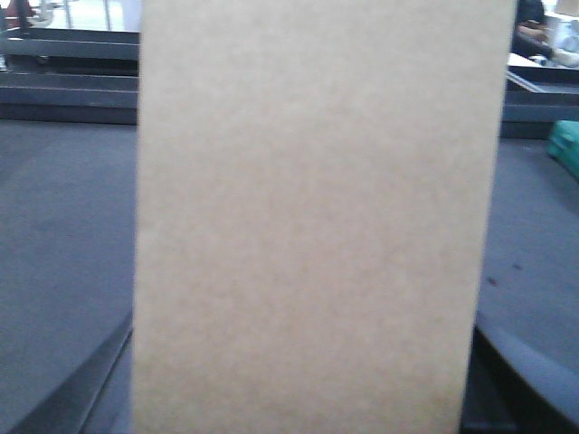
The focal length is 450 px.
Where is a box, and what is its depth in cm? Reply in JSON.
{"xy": [317, 218], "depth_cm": 7.9}
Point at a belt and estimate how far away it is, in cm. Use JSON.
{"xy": [64, 227], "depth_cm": 63.1}
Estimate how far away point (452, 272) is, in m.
0.080
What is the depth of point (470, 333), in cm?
8.5
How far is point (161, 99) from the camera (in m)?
0.079
